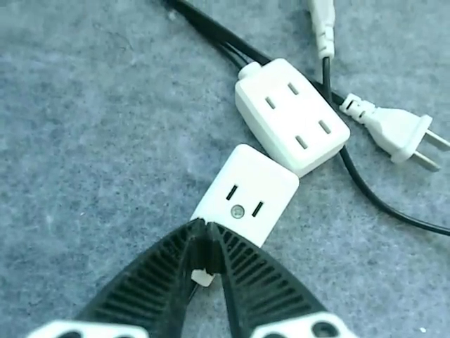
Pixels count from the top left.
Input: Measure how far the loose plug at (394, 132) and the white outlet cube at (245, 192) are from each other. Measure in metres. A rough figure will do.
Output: Straight line: 0.08 m.
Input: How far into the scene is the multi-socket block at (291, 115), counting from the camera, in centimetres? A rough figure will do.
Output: It's roughly 13 cm from the lens.
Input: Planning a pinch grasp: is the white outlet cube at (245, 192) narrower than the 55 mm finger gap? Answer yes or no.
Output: Yes
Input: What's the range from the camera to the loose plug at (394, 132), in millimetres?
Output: I'd say 141 mm.
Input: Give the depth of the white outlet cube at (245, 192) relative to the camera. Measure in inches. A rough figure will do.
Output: It's 5 in away.
